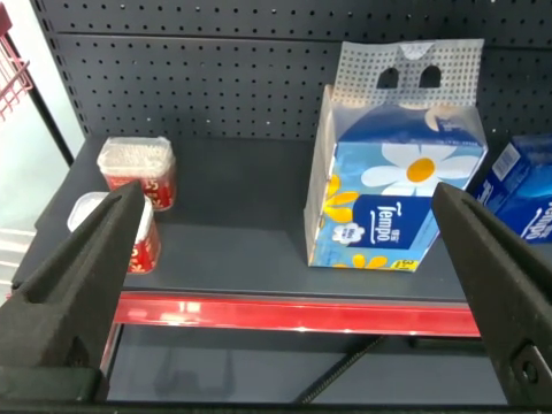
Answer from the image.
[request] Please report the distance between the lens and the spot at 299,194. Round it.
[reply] 56 cm
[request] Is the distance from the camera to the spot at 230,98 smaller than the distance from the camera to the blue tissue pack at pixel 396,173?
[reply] no
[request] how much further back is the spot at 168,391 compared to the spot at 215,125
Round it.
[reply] 13 cm
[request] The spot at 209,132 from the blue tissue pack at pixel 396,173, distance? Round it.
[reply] 36 cm
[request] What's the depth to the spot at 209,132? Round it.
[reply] 63 cm
